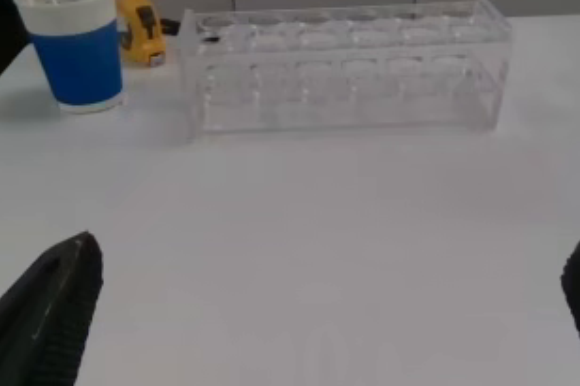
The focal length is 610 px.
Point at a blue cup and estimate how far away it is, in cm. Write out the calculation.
Position in the image: (70, 27)
Edge pixels: (40, 57), (117, 36)
Size in pixels = sqrt((117 - 40)^2 + (57 - 36)^2) = 80 px
Actual size ≈ 6.2 cm
Distance = focal length * actual size / size in pixels = 610 * 6.2 / 80 = 47.3 cm
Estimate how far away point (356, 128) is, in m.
0.470
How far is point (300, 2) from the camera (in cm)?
131.7
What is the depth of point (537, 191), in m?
0.398
